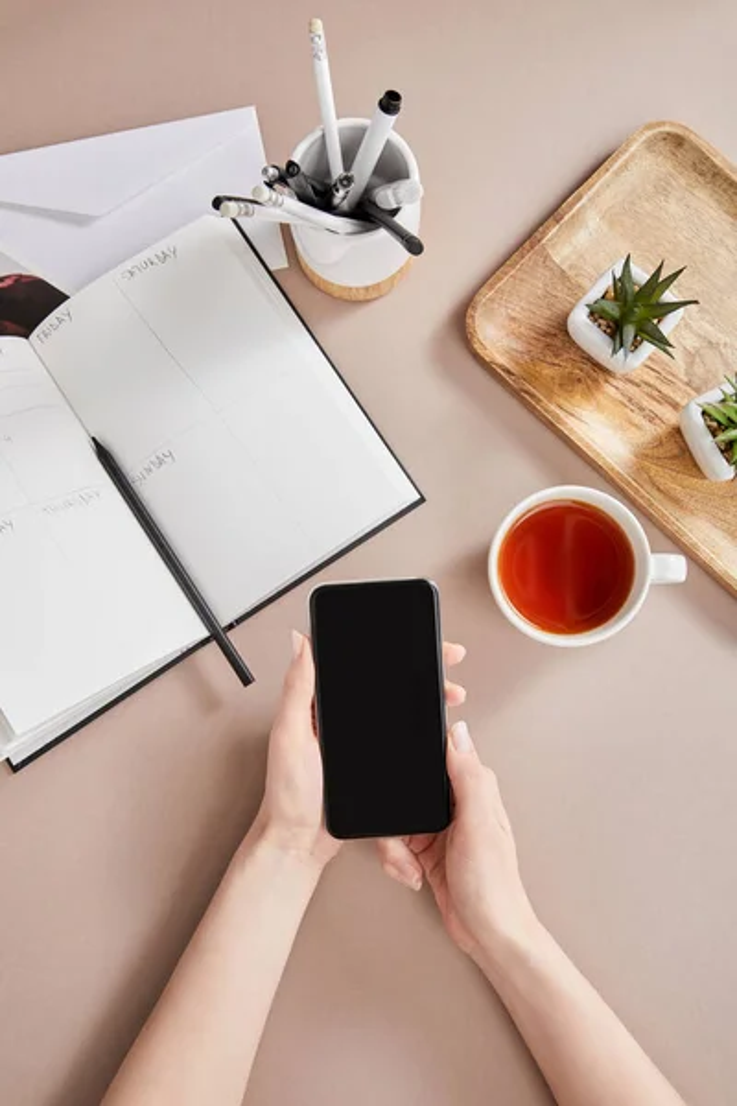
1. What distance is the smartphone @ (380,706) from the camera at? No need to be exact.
733 mm
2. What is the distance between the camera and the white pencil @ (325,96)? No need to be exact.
682 mm
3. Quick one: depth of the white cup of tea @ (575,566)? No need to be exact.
771 mm
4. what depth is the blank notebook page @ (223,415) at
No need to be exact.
789 mm
